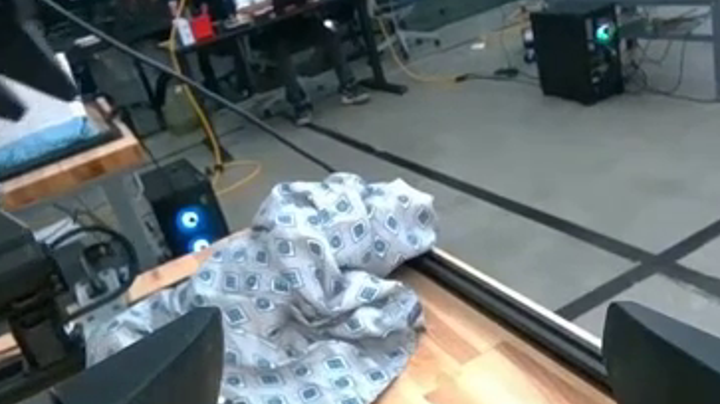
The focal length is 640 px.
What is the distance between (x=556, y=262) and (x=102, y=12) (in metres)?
3.750

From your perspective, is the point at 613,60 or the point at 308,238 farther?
the point at 613,60

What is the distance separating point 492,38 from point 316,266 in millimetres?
4818

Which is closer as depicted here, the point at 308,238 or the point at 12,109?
the point at 12,109

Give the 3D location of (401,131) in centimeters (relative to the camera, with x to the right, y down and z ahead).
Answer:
(25.5, -42.3, 397.2)

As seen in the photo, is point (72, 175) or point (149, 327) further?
point (72, 175)

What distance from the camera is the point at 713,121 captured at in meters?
2.899

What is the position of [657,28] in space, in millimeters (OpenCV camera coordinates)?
(1549, -899, 3384)

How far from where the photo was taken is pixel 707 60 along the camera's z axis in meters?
3.481

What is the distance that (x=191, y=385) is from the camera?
8.7 cm

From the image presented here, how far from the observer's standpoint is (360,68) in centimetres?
515.8

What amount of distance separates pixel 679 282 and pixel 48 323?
72.44 inches

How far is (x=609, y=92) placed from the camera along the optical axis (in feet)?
11.397

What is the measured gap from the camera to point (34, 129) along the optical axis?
69.68 inches

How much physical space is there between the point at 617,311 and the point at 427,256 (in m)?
0.574

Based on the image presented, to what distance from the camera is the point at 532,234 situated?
244.7 cm

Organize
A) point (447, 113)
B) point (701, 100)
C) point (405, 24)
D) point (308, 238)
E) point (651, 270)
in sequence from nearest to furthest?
point (308, 238) → point (651, 270) → point (701, 100) → point (447, 113) → point (405, 24)

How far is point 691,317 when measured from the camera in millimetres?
1789

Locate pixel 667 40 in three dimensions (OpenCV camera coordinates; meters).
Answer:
(1.561, -0.817, 3.298)

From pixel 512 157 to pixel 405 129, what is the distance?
0.989 meters

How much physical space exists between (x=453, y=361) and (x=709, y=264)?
1777 millimetres

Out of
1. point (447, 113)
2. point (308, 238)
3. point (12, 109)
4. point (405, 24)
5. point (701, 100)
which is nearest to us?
point (12, 109)

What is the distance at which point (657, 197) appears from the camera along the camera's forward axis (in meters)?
2.441
